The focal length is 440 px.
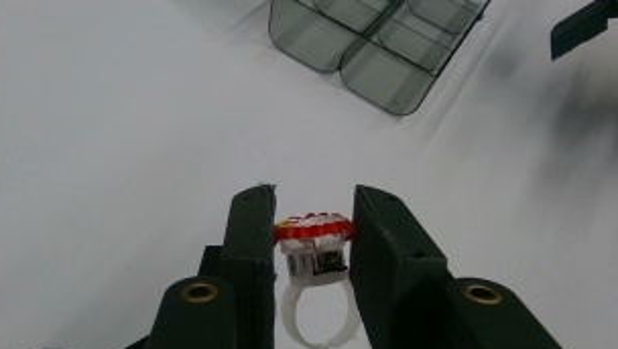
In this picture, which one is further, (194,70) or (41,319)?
(194,70)

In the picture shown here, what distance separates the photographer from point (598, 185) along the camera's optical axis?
0.33 meters

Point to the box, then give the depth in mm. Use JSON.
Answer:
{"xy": [387, 21], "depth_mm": 357}

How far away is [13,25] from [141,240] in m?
0.19

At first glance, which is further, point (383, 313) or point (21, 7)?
point (21, 7)

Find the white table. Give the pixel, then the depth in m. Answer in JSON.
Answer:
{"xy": [49, 183], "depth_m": 0.233}

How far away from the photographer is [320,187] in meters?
0.27

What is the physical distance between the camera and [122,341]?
0.20m

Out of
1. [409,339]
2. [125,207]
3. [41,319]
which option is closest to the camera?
[409,339]

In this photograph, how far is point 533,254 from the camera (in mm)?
280

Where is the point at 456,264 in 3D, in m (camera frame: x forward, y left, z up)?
(0.263, -0.086, -0.053)

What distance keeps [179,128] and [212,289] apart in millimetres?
219

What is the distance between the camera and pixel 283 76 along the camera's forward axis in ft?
1.04

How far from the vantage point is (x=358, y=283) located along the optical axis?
0.10 meters

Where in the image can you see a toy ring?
(312,287)

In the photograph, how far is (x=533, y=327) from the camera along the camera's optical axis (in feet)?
0.21

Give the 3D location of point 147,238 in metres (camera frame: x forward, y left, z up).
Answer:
(0.229, 0.087, -0.034)

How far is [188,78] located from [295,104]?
0.247 ft

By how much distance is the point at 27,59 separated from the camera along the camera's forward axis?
0.28m

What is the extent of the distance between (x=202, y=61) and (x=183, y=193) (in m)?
0.11
